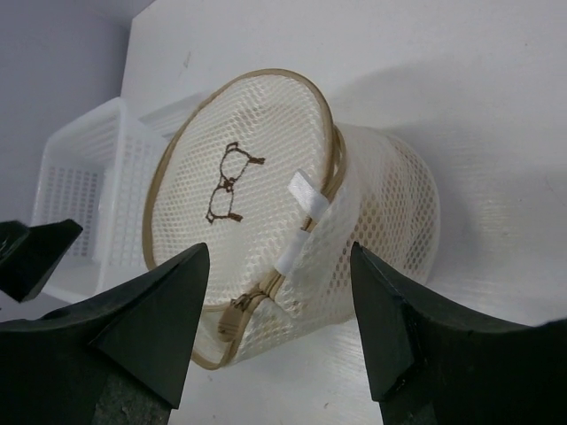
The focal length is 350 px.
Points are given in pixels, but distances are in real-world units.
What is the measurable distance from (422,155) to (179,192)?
0.620 feet

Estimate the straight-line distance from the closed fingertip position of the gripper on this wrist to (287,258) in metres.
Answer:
0.013

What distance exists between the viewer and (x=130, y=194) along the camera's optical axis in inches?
16.60

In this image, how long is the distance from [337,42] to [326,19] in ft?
0.114

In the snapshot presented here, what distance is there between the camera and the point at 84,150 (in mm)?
627

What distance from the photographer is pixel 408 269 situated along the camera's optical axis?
241mm

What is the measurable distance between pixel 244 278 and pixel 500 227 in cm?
17.3

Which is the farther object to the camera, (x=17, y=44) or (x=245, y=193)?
(x=17, y=44)

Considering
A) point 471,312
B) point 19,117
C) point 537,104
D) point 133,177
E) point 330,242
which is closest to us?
point 471,312

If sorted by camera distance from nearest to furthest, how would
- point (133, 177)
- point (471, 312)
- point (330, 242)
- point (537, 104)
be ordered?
1. point (471, 312)
2. point (330, 242)
3. point (537, 104)
4. point (133, 177)

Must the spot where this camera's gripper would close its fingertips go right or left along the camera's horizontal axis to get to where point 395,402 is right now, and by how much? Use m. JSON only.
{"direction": "right", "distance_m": 0.032}

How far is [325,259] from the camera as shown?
0.167 m

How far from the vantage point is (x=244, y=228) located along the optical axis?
19.9 cm

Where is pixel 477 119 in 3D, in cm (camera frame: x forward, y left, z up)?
(25.1, -13.6, 6.6)

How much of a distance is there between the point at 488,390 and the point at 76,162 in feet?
2.475

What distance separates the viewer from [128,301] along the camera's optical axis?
8.5 centimetres

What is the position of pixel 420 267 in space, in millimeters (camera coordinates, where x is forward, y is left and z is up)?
(248, -93, -41)

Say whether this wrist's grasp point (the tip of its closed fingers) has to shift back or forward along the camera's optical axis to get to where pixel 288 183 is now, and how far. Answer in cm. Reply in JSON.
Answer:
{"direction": "forward", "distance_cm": 3.2}

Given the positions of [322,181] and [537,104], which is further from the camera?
[537,104]

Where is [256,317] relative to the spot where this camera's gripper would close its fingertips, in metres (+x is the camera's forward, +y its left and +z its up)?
(0.016, 0.011, -0.032)

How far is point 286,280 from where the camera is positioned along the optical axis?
0.530ft

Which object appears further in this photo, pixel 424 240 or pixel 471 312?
pixel 424 240

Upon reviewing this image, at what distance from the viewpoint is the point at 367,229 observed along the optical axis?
187 mm

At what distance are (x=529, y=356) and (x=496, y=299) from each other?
21.7 centimetres

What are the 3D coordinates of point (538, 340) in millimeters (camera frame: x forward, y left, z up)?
(40, -29, -15)

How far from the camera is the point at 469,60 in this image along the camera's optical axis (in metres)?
0.260

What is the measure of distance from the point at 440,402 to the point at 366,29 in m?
0.338
